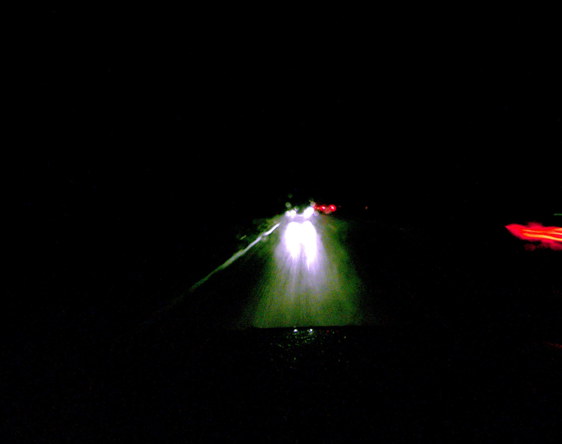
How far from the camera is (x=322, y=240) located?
35.9 feet

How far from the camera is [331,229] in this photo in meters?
15.4

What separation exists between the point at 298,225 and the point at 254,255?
1072 centimetres

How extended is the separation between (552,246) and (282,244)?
8484 millimetres

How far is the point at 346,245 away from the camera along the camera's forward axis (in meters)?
9.17

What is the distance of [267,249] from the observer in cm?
947

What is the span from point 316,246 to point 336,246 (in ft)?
2.59

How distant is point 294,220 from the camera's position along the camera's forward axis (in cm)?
2475

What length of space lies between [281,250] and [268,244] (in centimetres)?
162

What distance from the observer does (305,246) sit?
9595 mm

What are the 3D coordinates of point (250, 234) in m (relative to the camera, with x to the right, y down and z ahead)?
(-1.48, 0.63, 12.48)

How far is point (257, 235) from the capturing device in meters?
12.8

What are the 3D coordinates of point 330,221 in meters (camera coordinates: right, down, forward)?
(4.62, -0.05, 21.91)

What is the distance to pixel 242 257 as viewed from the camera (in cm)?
821

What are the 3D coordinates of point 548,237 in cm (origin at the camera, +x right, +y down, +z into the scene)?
(362, 22, 295)

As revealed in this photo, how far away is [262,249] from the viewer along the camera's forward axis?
31.0ft

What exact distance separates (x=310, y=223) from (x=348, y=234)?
834 cm
